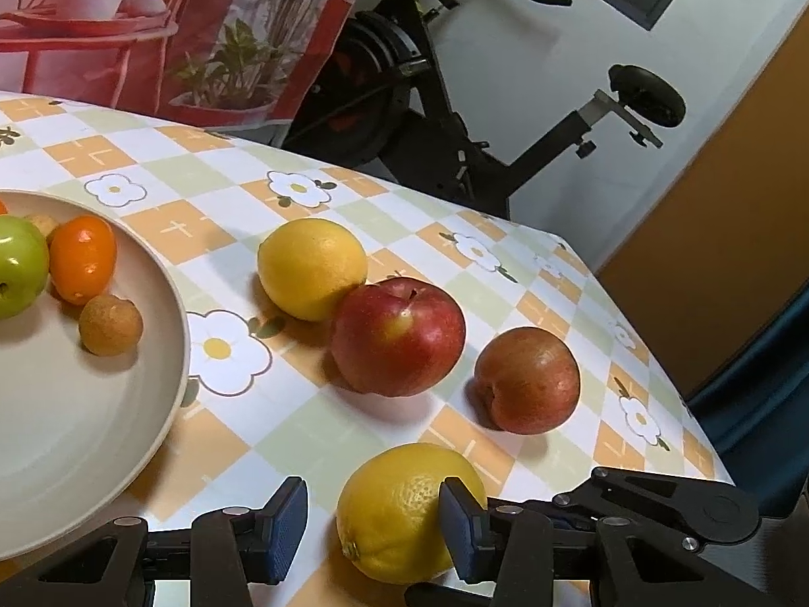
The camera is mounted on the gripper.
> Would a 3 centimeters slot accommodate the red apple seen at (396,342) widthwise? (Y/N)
N.
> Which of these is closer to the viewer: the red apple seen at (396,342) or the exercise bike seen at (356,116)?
The red apple is closer.
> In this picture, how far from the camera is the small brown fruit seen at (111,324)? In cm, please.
That's 18.3 centimeters.
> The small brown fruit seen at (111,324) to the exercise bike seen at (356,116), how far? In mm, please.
About 1263 millimeters.
